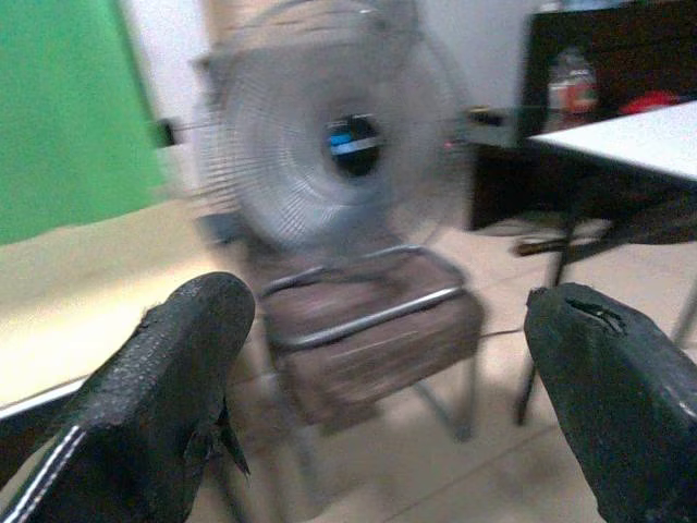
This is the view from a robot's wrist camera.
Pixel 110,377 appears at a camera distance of 0.06 metres.
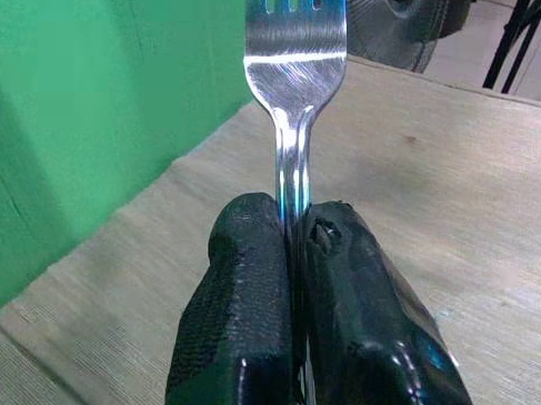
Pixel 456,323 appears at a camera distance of 0.28 metres.
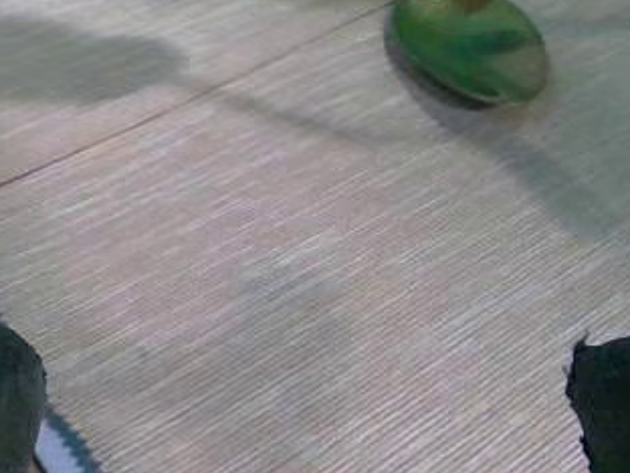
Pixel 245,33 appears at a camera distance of 0.25 metres.
